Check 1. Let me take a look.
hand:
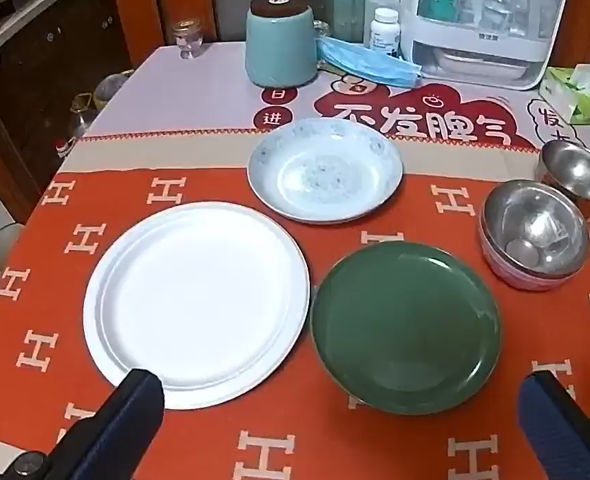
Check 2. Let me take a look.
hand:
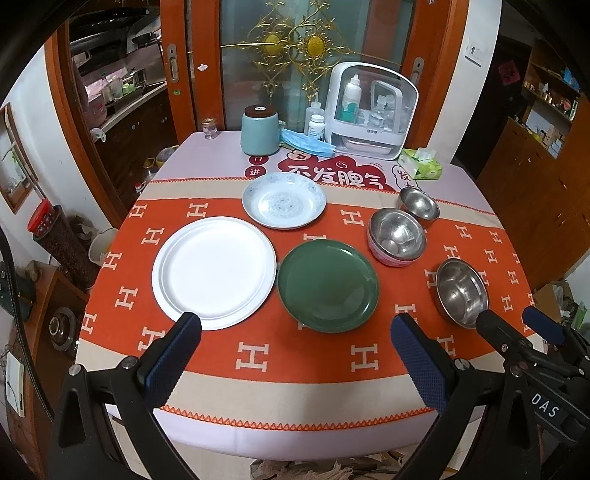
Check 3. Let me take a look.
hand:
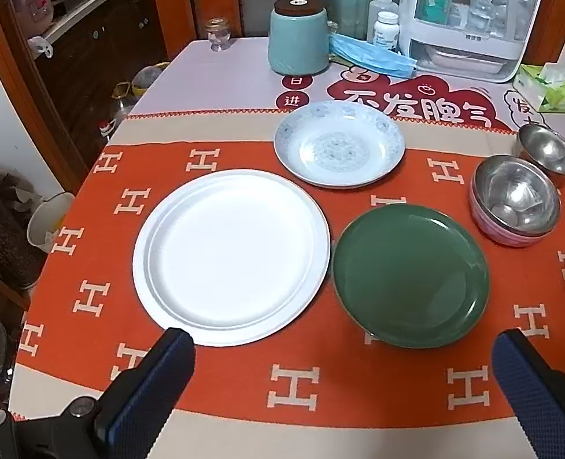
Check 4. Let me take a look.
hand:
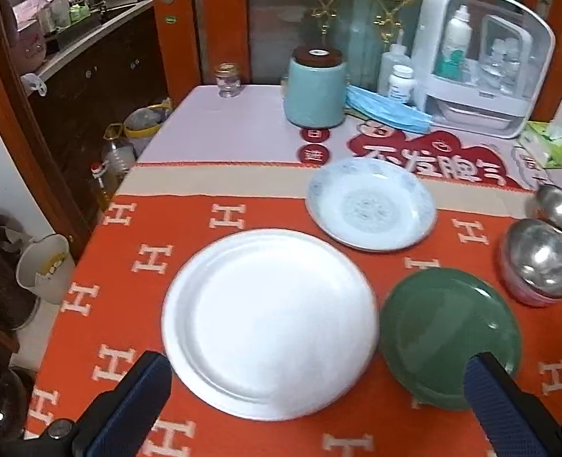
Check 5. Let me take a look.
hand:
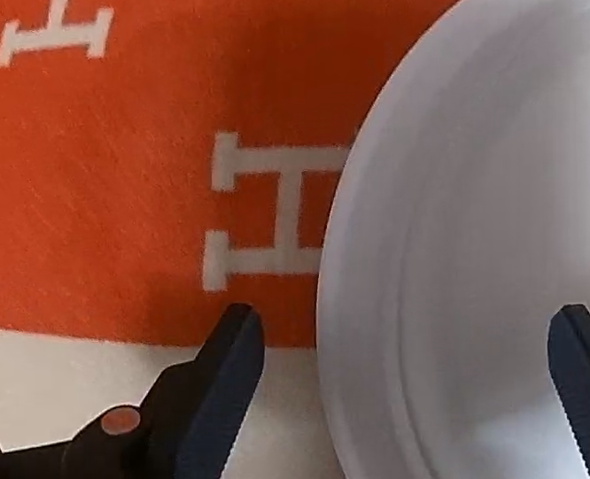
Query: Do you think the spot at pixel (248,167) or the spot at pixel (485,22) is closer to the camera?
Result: The spot at pixel (485,22).
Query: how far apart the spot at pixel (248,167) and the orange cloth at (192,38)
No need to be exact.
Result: Just about 4 cm.
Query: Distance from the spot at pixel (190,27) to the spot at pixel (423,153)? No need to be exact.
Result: About 8 cm.
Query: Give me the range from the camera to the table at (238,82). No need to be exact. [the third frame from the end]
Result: About 62 cm from the camera.
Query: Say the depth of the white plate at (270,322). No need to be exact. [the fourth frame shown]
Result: The camera is 37 cm from the white plate at (270,322).
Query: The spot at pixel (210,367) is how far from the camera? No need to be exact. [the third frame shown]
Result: About 33 cm from the camera.
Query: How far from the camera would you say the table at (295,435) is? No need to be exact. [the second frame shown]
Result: 24 cm.
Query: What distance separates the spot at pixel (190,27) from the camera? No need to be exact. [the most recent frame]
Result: That's 15 cm.
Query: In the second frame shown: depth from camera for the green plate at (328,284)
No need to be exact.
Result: Roughly 39 cm.
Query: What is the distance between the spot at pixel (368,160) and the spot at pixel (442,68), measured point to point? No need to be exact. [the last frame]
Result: Estimated: 3 cm.
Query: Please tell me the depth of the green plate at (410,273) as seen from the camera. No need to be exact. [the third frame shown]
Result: Its depth is about 37 cm.
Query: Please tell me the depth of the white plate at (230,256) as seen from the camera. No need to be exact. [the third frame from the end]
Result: Maybe 40 cm.
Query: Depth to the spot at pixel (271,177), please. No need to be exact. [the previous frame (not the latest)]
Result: 53 cm from the camera.
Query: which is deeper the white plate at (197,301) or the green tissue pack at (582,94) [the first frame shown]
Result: The green tissue pack is further away.
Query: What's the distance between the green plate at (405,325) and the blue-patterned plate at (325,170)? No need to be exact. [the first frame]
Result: Somewhere around 22 cm.
